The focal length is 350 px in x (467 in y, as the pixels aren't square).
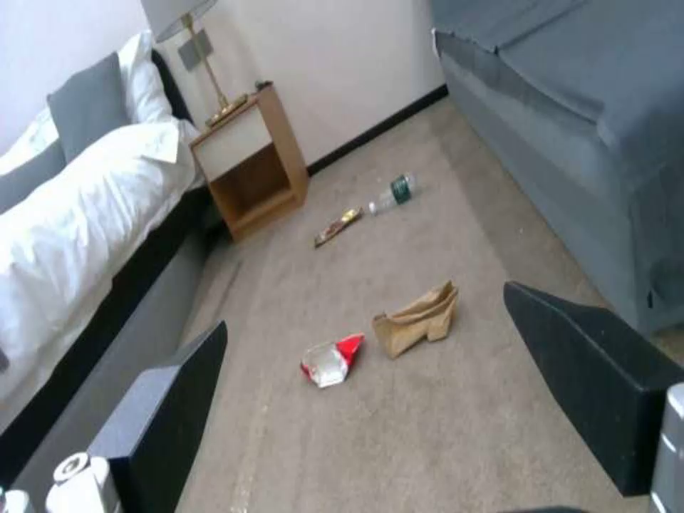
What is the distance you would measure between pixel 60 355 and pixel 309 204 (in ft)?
3.42

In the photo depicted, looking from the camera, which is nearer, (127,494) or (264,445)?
(127,494)

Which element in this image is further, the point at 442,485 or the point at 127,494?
the point at 442,485

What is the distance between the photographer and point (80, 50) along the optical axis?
5.787 ft

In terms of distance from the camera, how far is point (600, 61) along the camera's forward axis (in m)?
0.48

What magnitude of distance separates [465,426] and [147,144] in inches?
54.60

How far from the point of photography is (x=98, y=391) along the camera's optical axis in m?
0.98

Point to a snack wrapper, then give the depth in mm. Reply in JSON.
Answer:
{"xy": [339, 227], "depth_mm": 1312}

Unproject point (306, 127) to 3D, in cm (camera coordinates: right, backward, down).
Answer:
(-19.8, -190.6, -51.0)

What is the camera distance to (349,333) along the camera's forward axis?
88.2 centimetres

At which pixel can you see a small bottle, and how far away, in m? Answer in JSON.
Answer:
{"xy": [392, 194], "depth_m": 1.215}

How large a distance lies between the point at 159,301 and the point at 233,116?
68.6cm

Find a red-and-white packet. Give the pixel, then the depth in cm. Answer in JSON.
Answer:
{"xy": [331, 360], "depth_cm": 78.3}

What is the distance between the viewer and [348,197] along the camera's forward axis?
1510 millimetres

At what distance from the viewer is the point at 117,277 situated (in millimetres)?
1163

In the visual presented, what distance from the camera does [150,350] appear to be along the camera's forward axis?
3.895 feet

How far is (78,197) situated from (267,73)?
102.3 cm

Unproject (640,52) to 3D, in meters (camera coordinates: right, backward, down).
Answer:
(0.380, -0.444, -0.191)

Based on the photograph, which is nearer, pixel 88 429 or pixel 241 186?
pixel 88 429

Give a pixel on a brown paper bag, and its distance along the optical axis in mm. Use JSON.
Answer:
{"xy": [417, 321], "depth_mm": 741}

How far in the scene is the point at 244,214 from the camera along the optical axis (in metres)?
1.84
